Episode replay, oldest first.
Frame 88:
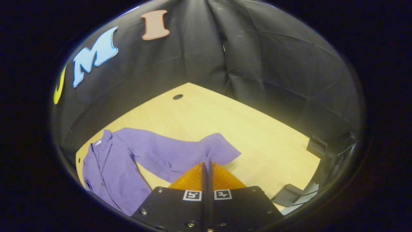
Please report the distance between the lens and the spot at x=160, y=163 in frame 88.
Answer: 198 millimetres.
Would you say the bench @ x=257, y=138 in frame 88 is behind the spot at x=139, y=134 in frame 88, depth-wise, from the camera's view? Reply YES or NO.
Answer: NO.
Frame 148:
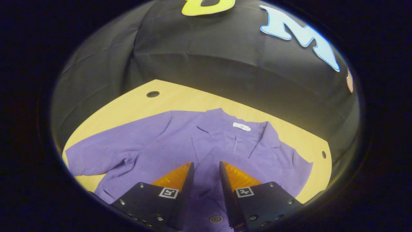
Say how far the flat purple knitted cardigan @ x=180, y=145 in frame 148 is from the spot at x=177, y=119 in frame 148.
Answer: 80 millimetres.
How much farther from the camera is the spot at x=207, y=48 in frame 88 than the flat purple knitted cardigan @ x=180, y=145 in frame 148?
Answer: 263 millimetres.
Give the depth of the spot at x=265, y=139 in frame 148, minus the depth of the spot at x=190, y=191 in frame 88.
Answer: 161 millimetres.
